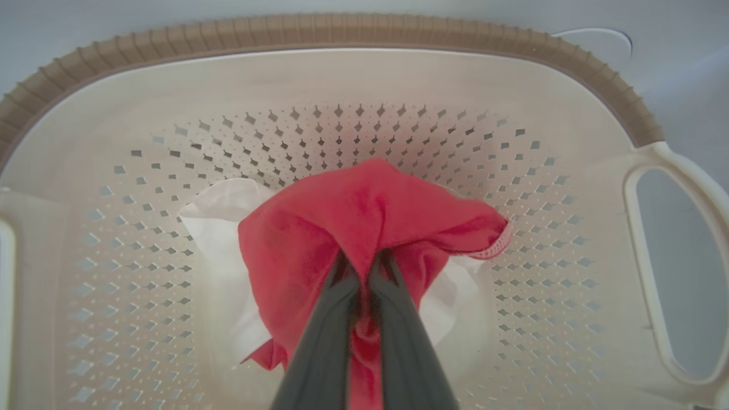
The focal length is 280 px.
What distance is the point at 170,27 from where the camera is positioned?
152 millimetres

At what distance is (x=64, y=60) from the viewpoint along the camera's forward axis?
0.145 m

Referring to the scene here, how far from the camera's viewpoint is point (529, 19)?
0.611ft

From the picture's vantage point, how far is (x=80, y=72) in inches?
5.66

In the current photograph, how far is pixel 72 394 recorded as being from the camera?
157mm
